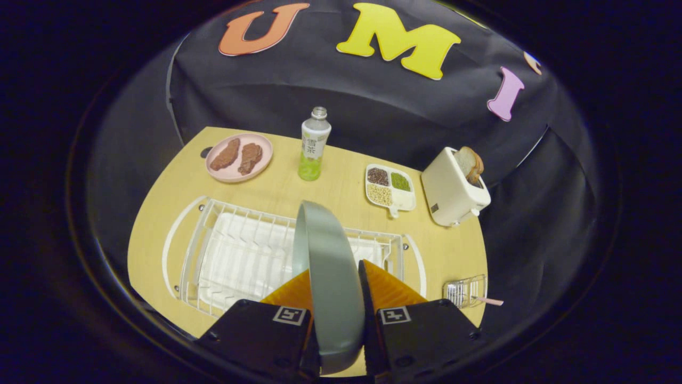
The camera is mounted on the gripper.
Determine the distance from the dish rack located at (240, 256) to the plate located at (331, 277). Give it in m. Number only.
0.294
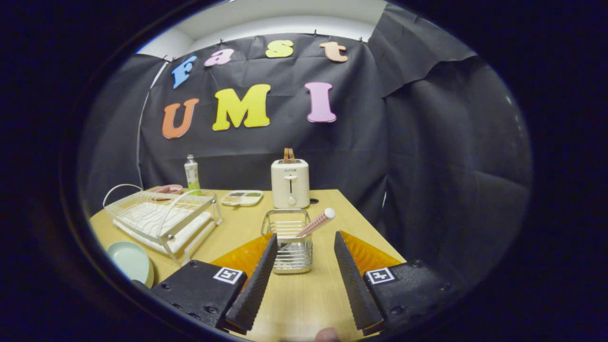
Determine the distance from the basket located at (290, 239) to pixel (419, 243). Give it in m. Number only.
0.684
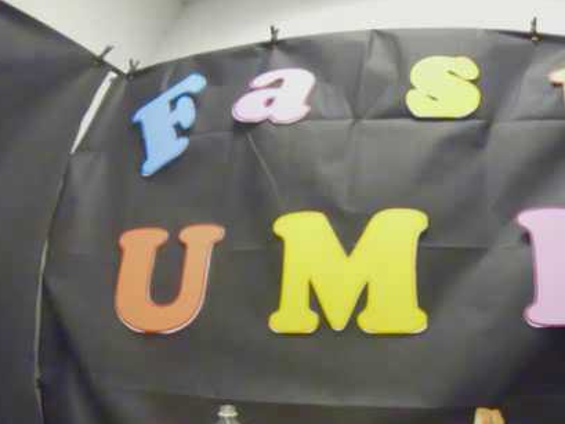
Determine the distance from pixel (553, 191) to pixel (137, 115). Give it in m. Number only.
1.239
